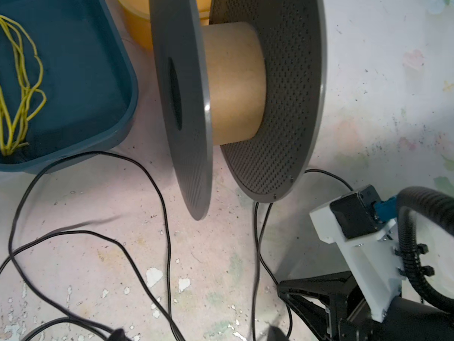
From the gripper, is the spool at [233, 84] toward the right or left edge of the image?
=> right
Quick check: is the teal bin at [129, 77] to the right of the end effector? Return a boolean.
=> false
